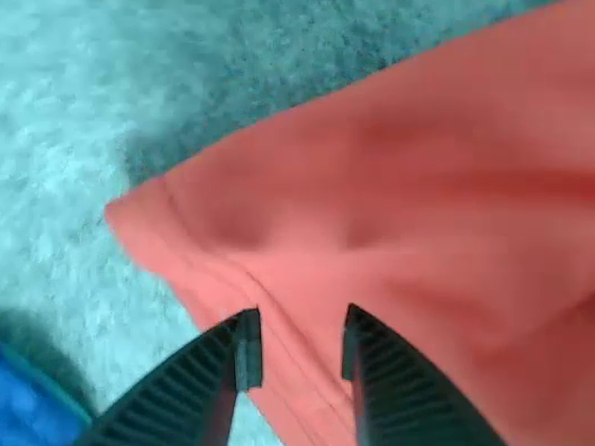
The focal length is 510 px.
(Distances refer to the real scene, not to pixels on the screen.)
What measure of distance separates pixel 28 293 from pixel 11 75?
0.066 metres

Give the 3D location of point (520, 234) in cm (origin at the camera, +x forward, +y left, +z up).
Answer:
(15.9, -6.8, -0.3)

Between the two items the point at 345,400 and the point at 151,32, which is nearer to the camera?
the point at 151,32

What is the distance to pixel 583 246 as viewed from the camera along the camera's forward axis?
0.164m

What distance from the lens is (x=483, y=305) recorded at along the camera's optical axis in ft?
0.559

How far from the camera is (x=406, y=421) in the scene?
0.089m

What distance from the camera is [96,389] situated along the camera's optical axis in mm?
175

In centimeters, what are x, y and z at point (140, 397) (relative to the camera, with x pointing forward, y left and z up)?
(9.6, 3.0, -3.3)

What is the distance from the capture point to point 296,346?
169 mm

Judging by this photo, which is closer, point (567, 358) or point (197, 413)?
point (197, 413)

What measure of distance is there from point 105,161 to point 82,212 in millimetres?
18

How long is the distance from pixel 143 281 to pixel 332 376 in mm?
72

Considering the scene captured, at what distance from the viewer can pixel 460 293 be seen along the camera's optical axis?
16.8 centimetres

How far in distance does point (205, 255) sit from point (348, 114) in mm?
57

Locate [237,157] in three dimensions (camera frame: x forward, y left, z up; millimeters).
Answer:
(141, 16, 18)

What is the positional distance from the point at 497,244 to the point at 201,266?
91 millimetres

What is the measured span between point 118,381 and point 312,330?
7.0 cm

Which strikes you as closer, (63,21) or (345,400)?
(63,21)

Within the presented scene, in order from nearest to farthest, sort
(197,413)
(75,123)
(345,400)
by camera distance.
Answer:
(197,413) → (75,123) → (345,400)

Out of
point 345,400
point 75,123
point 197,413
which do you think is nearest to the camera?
point 197,413

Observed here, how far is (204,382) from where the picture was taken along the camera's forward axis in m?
0.102

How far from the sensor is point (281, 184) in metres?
0.144

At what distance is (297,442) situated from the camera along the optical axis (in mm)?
191
